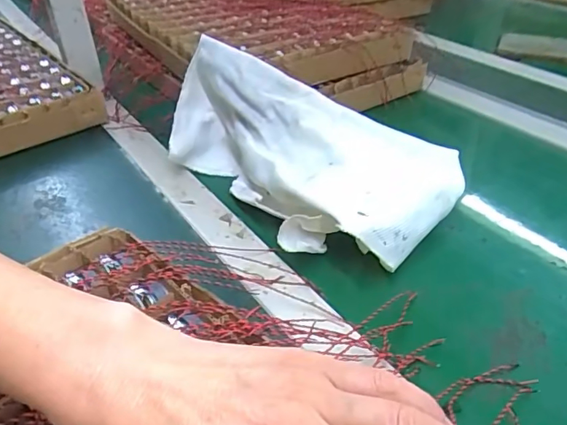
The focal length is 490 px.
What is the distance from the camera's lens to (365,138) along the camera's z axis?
0.46m

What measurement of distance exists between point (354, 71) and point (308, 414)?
51.2 centimetres

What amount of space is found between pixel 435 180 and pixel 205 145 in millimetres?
248

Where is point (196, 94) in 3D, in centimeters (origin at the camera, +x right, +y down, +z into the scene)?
(-9.0, -12.3, 51.4)

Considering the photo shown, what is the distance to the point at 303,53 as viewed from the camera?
1.894ft

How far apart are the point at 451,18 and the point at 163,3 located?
21.38 inches

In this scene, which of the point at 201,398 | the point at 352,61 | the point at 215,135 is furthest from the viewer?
the point at 352,61

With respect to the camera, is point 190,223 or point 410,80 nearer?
point 190,223

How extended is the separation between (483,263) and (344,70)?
31.0 centimetres

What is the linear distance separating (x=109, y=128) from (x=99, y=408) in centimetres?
49.8

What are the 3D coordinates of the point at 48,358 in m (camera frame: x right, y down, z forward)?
(-0.095, 0.059, 0.198)

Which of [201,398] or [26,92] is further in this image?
[26,92]

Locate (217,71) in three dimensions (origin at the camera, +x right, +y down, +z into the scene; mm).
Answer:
(-66, -140, 491)

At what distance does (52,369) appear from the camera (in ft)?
0.65

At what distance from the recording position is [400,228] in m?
0.38

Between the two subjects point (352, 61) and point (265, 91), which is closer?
point (265, 91)

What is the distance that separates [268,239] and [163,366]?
0.814 feet

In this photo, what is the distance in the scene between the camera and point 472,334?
0.35m

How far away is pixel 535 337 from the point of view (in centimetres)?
34.3

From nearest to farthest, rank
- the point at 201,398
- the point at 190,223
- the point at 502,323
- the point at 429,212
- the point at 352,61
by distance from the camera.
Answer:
the point at 201,398 < the point at 502,323 < the point at 429,212 < the point at 190,223 < the point at 352,61

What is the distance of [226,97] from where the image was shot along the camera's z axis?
49.5 cm

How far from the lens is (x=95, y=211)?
489 mm

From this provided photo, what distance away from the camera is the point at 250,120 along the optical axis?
0.49 m
